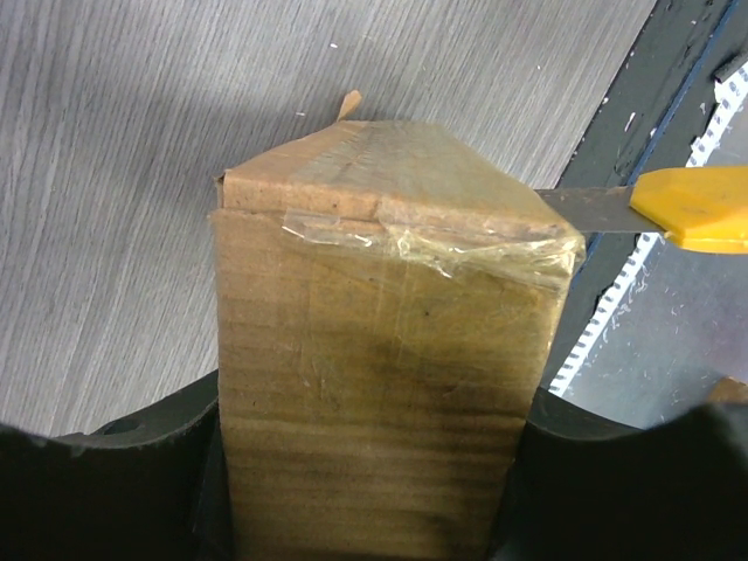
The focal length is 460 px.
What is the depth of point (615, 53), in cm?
28.0
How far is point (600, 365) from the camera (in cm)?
40.3
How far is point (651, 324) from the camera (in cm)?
41.0
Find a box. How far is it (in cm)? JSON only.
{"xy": [386, 386], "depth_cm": 7.4}
